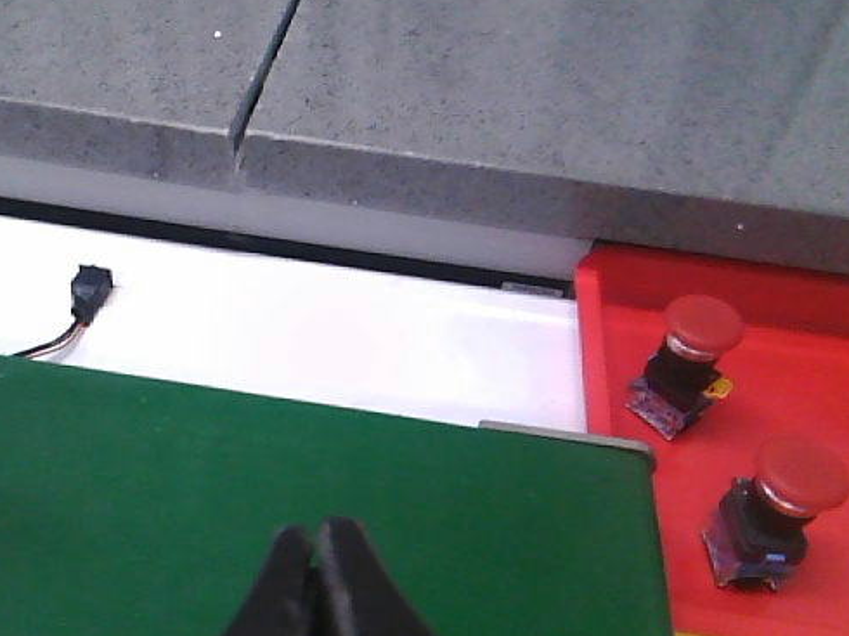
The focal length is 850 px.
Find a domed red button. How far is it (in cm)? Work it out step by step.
Location: (803, 477)
Edge pixels: (784, 512), (818, 443)
Size in the image = √((818 - 784)² + (512 - 443)²) = 77 px
Real size ≈ 3.5 cm
Depth = focal length · real size / size in the image = 850 · 3.5 / 77 = 38.6 cm
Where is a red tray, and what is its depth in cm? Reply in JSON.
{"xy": [797, 368], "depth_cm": 51.4}
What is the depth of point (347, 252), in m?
0.579
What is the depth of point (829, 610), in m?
0.405
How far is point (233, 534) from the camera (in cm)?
34.4
